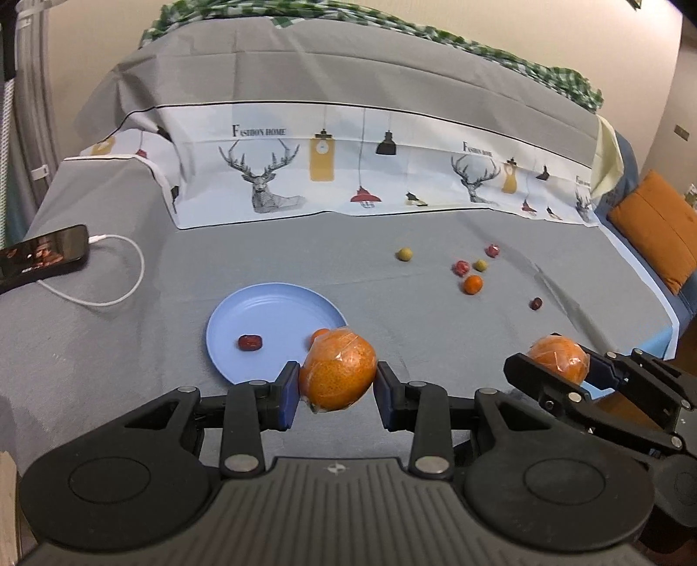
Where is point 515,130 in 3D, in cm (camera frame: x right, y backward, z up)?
(54.9, -81.1, 49.8)

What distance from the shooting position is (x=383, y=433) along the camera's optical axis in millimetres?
374

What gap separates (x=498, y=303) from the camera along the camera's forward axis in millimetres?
586

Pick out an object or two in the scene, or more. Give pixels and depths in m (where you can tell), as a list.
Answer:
- orange cushion (654, 227)
- blue plate (262, 314): 0.471 m
- small orange fruit (318, 334)
- phone (39, 257)
- white charging cable (143, 264)
- dark date (536, 304): 0.588 m

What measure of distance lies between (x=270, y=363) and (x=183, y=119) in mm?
551

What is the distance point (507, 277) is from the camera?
648 millimetres

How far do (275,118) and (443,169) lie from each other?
477 millimetres

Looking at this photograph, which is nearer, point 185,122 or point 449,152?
point 185,122

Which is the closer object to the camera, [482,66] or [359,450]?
[359,450]

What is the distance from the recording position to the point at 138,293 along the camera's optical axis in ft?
1.219

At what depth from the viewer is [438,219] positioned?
2.525ft

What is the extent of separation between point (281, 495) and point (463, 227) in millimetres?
805

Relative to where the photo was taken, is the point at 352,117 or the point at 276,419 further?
the point at 352,117

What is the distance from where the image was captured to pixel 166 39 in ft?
1.600

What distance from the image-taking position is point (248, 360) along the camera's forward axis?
0.411 metres

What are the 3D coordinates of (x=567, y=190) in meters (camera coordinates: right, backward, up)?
(0.865, -0.964, 0.379)

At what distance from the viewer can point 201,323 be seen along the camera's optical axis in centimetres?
43.7

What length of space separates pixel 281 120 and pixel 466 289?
55.2cm
